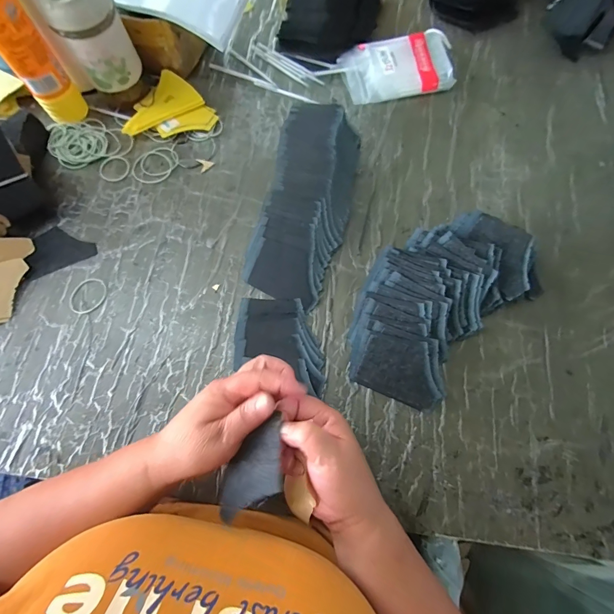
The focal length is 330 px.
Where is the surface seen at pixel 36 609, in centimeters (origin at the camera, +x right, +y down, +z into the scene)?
(-14.7, 16.5, 18.0)

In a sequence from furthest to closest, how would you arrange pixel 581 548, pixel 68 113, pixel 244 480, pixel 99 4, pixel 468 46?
pixel 468 46, pixel 68 113, pixel 99 4, pixel 581 548, pixel 244 480

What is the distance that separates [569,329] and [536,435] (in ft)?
0.467

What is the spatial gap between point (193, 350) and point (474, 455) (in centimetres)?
34.9

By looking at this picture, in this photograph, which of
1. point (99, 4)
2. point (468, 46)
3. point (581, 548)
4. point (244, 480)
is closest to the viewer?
point (244, 480)

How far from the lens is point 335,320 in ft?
1.384

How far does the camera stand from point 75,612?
18.0 centimetres

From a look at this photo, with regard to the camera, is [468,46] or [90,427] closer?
[90,427]

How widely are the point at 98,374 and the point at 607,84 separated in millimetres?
855

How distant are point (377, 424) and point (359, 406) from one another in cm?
2.9

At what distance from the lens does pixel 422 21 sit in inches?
22.32

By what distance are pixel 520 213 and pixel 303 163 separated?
0.313m

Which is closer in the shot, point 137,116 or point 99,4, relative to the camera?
point 99,4

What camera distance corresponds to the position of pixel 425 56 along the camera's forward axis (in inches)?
20.29

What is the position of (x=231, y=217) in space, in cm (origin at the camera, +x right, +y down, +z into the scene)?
(-10.5, -12.5, 46.1)

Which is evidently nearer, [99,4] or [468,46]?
[99,4]

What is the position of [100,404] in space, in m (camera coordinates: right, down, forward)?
(-0.238, 0.112, 0.382)

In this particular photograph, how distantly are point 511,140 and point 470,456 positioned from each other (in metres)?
0.458

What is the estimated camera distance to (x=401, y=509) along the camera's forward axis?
35.7cm

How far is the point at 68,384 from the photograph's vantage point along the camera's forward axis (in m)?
0.387

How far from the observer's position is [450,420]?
385 mm

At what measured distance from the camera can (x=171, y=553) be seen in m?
0.221

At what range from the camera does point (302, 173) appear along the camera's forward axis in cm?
43.7
